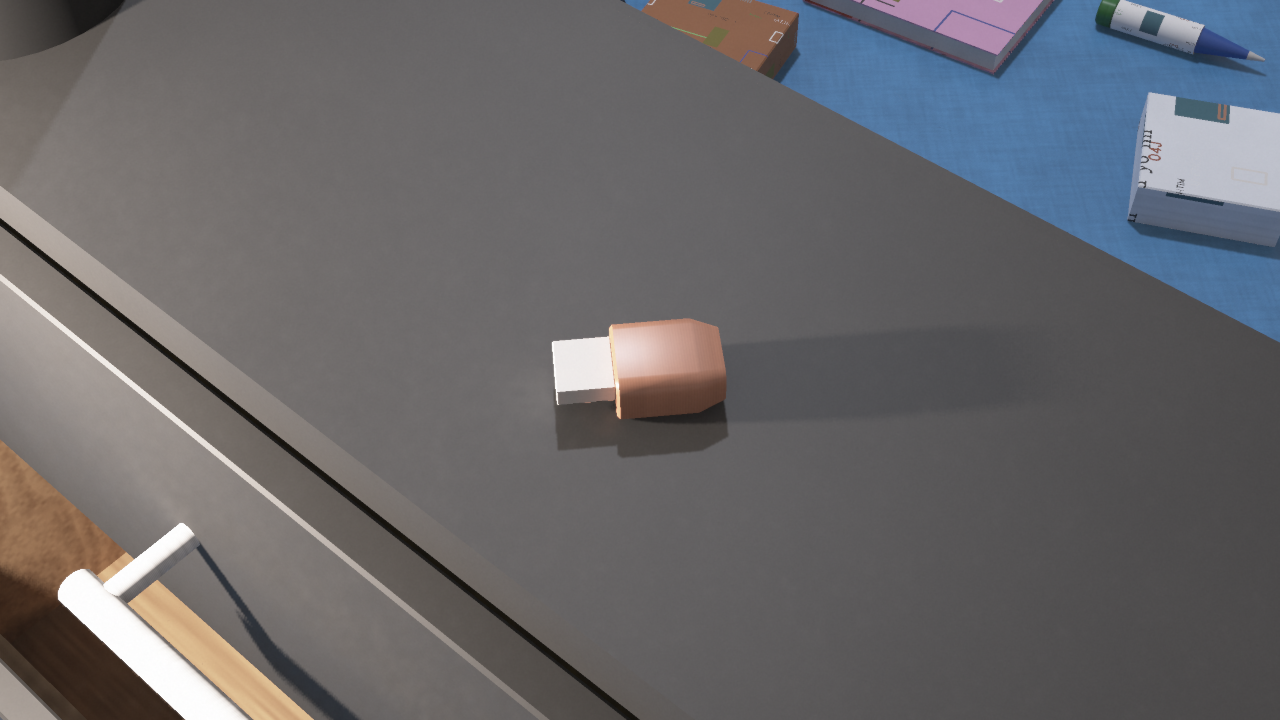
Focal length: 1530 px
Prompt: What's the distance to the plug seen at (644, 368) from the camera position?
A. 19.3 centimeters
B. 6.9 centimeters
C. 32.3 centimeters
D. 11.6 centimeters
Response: C.

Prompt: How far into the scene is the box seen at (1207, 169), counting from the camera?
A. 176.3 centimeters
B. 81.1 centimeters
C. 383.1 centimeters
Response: B.

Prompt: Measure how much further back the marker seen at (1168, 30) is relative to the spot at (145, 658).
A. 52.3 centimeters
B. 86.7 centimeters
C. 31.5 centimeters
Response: A.

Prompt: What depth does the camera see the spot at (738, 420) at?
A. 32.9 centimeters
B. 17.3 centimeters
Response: A.

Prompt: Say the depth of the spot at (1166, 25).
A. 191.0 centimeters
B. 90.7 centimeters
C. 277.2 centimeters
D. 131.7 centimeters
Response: B.

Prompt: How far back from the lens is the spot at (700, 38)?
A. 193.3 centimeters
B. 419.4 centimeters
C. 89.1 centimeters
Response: C.

